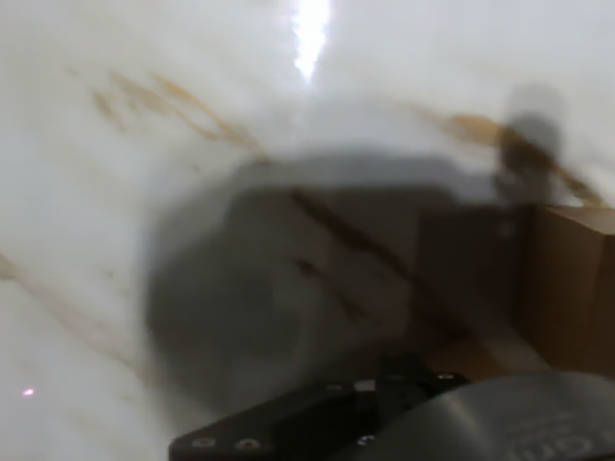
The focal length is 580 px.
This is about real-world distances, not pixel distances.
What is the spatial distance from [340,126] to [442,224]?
6.2cm

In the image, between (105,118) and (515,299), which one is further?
(515,299)

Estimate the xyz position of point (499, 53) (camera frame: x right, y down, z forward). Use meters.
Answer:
(0.078, -0.072, 0.237)

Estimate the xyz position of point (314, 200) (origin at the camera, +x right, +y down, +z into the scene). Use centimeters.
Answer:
(0.3, -1.3, 24.9)

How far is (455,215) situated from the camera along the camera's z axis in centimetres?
25.2

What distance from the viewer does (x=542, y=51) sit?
238mm

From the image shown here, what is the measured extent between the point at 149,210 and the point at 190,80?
5.8 cm

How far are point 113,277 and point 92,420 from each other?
0.07 m

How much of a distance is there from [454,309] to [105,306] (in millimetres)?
156

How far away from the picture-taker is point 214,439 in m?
0.11

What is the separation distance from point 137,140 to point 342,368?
5.35 inches

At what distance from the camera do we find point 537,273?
24.2 centimetres

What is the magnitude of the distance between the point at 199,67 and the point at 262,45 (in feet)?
0.09

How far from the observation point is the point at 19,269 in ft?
0.83

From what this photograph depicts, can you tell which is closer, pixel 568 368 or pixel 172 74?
pixel 568 368

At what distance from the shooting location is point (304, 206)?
249 mm

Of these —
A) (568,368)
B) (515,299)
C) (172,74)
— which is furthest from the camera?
(515,299)

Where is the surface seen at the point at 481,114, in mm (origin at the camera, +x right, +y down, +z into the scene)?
(72, -48, 243)

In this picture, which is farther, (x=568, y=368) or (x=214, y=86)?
(x=214, y=86)

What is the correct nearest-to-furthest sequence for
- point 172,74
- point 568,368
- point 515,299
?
point 568,368 → point 172,74 → point 515,299

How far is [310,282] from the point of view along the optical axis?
0.844 ft

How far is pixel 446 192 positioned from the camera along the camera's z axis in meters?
0.25

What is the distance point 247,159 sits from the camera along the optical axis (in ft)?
0.80
